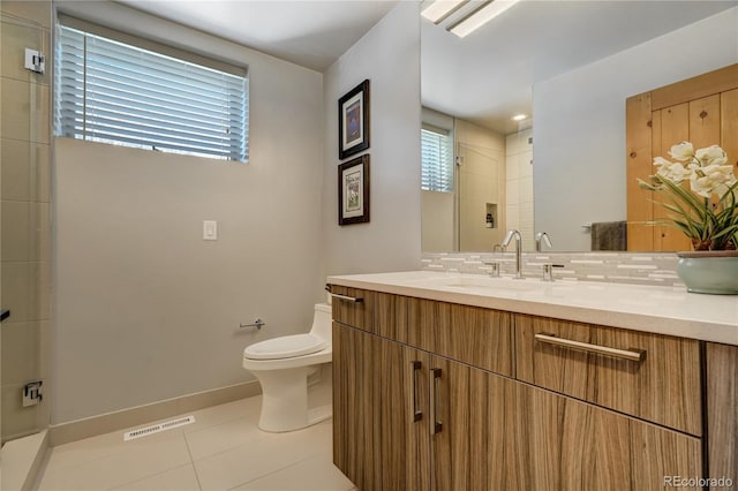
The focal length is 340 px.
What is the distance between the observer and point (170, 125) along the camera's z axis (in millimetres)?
2061

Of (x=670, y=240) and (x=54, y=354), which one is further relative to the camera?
(x=54, y=354)

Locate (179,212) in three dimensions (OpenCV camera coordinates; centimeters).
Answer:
(-114, -20, 204)

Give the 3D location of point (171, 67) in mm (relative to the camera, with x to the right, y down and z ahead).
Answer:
(-1213, -1092, 2070)

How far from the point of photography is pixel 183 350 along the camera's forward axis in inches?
80.5

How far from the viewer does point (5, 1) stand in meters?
1.58

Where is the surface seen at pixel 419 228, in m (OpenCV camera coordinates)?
(0.27, -0.09, 1.81)

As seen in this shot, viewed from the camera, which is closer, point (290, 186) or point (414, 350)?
point (414, 350)

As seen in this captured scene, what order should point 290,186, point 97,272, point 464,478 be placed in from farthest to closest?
point 290,186 > point 97,272 > point 464,478

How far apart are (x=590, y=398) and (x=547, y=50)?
130 centimetres

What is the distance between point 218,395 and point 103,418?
22.6 inches

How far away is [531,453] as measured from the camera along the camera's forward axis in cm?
73

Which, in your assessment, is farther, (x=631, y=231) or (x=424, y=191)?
(x=424, y=191)

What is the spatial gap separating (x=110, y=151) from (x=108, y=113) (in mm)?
230

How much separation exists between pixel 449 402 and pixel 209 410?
5.75 ft

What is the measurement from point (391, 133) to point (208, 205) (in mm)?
1224

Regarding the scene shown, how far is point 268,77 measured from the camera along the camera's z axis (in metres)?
2.36

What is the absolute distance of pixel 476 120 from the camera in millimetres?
1601

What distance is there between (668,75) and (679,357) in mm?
966

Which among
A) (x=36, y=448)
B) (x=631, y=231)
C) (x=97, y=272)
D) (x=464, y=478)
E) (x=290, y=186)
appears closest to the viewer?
(x=464, y=478)

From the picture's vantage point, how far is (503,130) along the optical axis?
148 cm

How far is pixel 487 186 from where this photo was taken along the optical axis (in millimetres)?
1566

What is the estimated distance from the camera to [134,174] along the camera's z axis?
6.28 feet
